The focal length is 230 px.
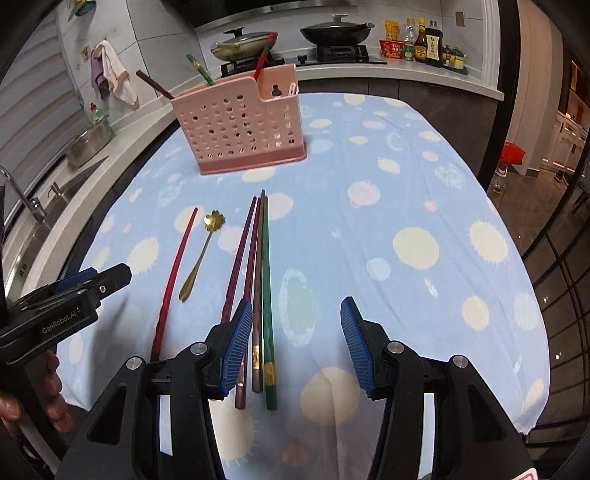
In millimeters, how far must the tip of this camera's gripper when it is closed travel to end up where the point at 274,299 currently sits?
78

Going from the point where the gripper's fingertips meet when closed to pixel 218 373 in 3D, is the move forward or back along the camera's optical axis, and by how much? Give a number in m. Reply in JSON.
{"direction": "back", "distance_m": 0.062}

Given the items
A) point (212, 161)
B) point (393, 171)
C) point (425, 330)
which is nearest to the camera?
point (425, 330)

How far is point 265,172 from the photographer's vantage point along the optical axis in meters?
0.328

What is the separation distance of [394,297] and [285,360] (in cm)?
10.8

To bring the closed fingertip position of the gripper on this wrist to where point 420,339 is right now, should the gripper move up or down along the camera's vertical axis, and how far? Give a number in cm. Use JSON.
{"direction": "down", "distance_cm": 3.9}

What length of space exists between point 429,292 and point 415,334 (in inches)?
1.70

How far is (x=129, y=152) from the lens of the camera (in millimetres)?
443

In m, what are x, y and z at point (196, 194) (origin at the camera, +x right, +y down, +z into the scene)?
(-0.155, -0.083, 0.324)

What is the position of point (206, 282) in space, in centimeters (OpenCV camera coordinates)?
(-9.4, 3.6, 22.5)

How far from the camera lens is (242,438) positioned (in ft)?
0.424

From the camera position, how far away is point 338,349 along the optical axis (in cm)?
16.8

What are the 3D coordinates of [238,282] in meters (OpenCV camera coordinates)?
(-0.058, 0.034, 0.220)

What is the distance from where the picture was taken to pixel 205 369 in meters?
0.069

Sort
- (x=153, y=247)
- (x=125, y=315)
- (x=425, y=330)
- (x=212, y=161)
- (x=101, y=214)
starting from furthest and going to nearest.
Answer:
(x=101, y=214) → (x=212, y=161) → (x=153, y=247) → (x=125, y=315) → (x=425, y=330)

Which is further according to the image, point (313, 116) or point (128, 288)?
point (313, 116)

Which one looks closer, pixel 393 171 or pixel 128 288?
pixel 128 288

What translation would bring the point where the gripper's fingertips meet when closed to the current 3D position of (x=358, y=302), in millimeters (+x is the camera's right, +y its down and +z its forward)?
(52, 10, 60)

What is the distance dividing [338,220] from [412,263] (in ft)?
0.303

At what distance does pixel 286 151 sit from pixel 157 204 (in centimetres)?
23.1

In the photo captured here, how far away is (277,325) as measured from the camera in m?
0.188

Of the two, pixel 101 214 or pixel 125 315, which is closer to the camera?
pixel 125 315

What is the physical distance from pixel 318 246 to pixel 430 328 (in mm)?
136

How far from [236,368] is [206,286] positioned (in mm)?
156

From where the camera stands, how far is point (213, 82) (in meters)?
0.273

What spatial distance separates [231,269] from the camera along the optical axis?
9.08 inches

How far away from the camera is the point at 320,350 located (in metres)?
0.170
